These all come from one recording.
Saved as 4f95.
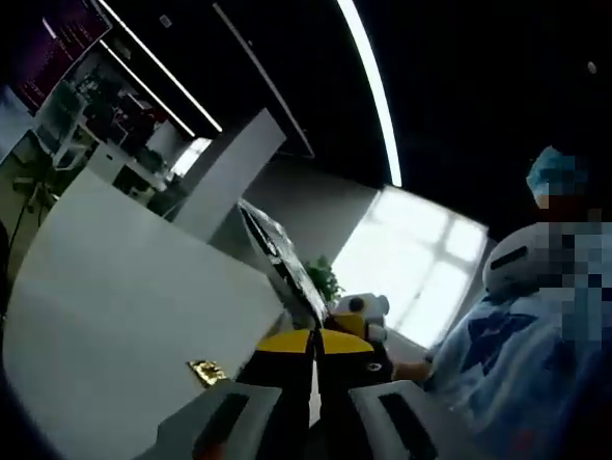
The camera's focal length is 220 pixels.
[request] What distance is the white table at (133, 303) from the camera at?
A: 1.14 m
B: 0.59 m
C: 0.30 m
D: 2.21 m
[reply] C
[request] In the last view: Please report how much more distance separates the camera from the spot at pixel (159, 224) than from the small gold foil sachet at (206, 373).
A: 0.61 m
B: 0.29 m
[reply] A
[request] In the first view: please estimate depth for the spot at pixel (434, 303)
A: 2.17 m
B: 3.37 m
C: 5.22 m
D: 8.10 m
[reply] A
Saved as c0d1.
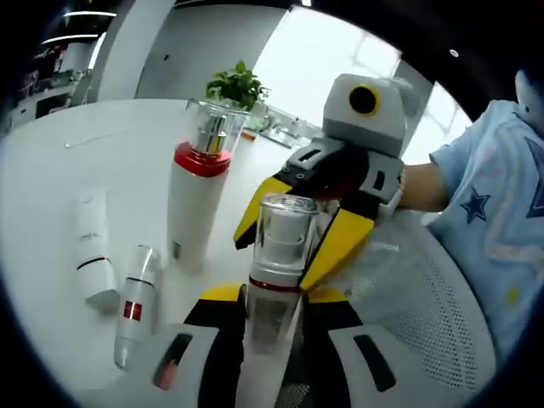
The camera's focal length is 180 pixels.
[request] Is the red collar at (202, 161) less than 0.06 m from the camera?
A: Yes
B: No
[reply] B
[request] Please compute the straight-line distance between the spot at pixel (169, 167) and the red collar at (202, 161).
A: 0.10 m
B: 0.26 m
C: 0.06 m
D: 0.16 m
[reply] B
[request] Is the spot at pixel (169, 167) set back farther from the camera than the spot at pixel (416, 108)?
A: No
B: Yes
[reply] B
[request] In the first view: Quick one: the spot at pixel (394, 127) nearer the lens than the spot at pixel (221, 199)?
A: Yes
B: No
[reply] A
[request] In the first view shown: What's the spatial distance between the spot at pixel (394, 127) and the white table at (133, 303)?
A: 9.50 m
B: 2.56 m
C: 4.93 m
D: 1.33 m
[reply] B
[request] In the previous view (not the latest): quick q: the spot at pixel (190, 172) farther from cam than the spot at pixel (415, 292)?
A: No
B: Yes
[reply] B
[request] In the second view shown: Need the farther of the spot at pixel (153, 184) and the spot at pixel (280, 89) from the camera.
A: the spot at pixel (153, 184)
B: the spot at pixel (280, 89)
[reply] B
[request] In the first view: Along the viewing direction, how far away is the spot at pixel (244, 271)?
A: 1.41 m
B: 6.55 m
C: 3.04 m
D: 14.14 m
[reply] A
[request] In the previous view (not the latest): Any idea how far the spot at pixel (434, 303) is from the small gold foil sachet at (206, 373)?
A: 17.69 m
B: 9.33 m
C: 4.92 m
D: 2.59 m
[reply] D
